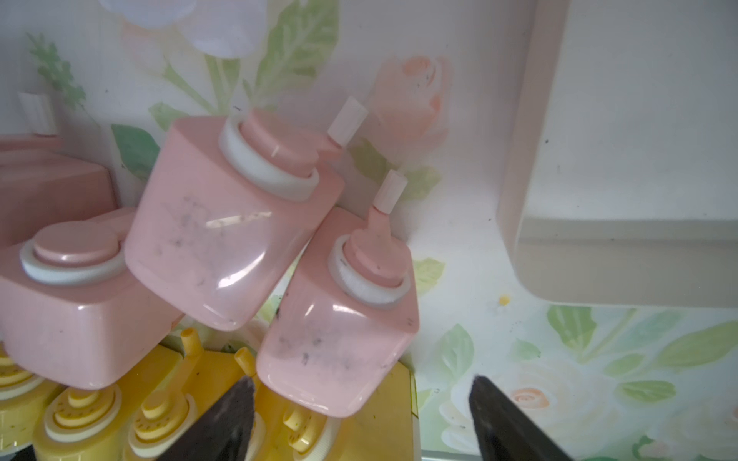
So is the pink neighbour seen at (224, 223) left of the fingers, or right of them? left
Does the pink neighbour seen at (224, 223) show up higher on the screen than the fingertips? yes
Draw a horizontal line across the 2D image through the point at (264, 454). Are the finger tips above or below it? above
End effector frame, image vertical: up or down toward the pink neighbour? up
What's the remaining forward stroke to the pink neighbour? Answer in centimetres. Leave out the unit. 1.3
